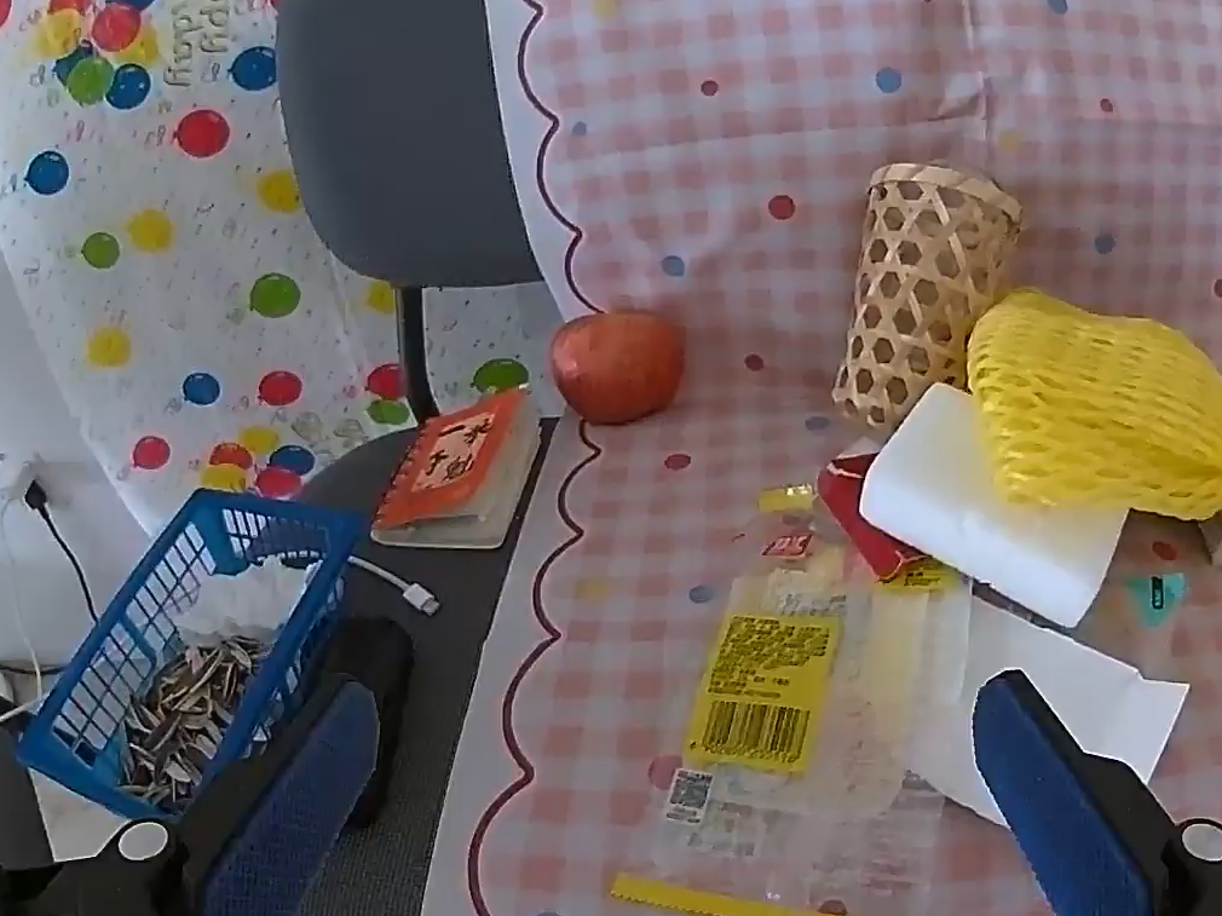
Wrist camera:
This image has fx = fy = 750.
Operator: For my lab report, what is the width of the red apple in meters? Leave out the unit.
Robot: 0.084
Operator: Which one is farther, camera-wise: the woven bamboo cup or the white foam block?
Robot: woven bamboo cup
Operator: how far the orange notebook located at (456, 474) from the woven bamboo cup located at (922, 293)
Report lengths in meters. Leave out the unit.
Robot: 0.258
Operator: What's the distance to the orange notebook from the camera position in meters? Leave out the unit.
Robot: 0.391
Operator: Please report the distance between the lens and the red apple. Report lengths in meters. Leave out the unit.
Robot: 0.439
